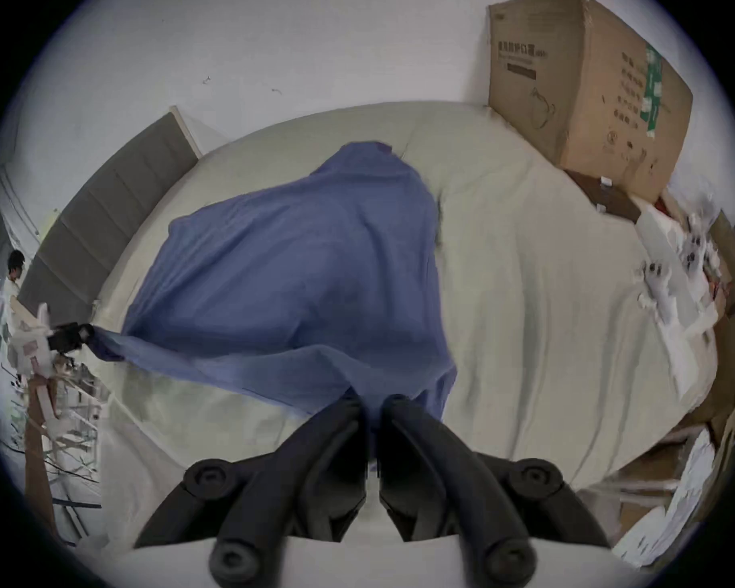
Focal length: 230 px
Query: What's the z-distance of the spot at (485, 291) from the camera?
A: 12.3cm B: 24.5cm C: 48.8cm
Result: B
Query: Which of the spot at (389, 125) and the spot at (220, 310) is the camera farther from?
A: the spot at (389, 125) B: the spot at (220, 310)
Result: A
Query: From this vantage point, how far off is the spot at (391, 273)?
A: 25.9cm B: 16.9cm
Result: A
